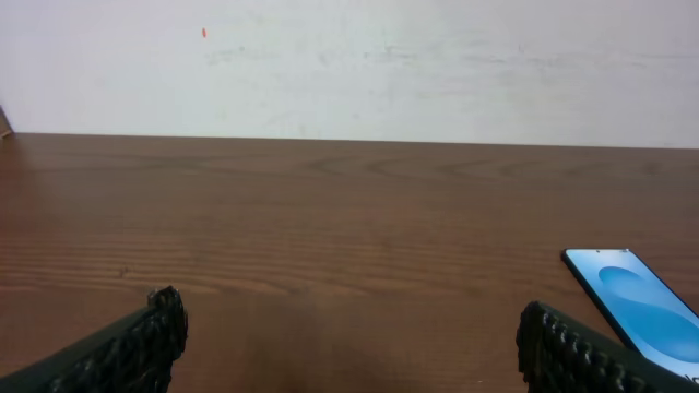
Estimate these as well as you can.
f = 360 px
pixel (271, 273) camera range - 13.3 inches.
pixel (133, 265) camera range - 13.4 inches.
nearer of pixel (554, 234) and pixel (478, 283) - Pixel (478, 283).
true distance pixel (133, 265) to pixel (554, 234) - 17.6 inches.
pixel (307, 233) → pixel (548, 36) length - 18.5 inches.
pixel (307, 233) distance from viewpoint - 15.4 inches.
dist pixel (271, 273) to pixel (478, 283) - 7.8 inches.
